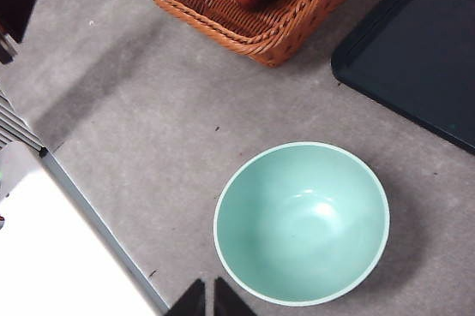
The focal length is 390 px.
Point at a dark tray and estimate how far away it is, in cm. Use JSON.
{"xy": [415, 63], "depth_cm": 33.5}
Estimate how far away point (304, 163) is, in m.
0.306
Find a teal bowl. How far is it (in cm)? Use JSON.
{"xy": [301, 222], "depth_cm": 32.5}
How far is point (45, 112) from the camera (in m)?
0.518
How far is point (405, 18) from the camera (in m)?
0.356
